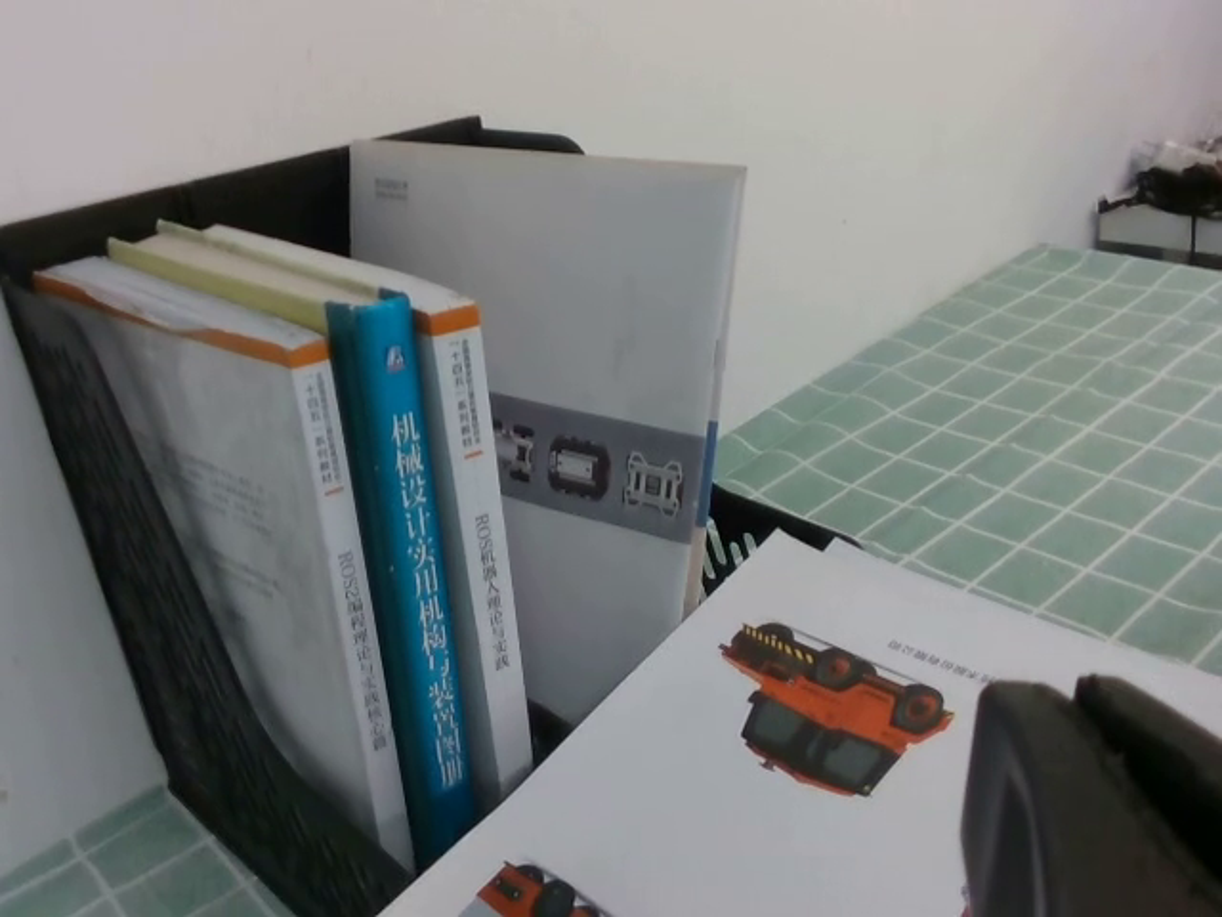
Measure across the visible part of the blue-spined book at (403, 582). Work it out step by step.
Physical span ≈ 2.4 cm
Opposite edges: (371, 587), (444, 576)
Span in pixels = √((444 - 371)² + (587 - 576)²) = 74 px
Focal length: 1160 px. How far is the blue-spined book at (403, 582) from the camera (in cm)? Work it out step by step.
Depth = focal length × physical span / span in pixels = 1160 × 2.4 / 74 = 37.6 cm
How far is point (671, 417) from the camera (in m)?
0.444
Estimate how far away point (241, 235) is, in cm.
46.0
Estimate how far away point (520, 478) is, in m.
0.492
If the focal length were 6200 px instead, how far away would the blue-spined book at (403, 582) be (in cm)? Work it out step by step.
Depth = focal length × physical span / span in pixels = 6200 × 2.4 / 74 = 201.1 cm
